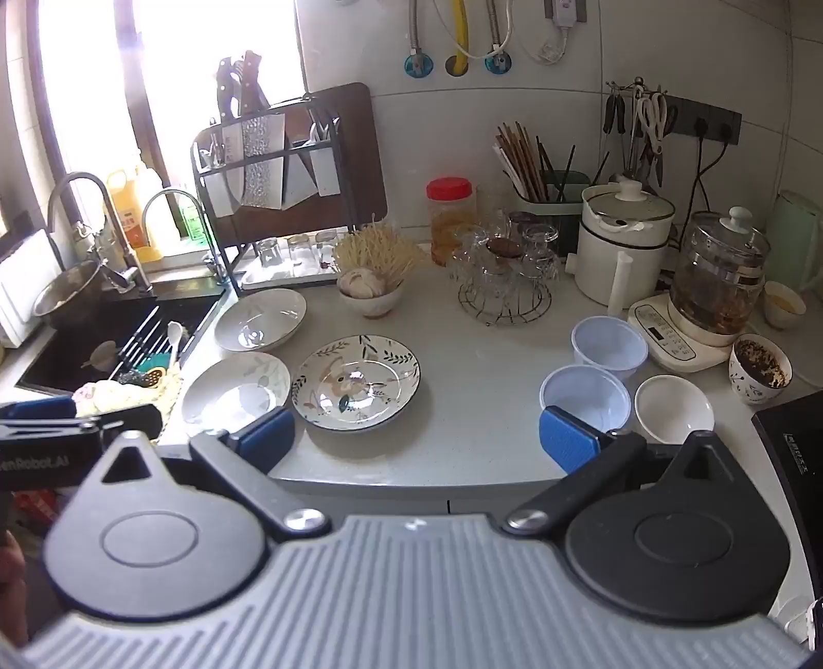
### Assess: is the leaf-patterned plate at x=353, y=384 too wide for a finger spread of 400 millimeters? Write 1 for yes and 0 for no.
0

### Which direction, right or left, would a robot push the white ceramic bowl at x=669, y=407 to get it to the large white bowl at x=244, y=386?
left

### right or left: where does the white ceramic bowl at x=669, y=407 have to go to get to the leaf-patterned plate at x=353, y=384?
left

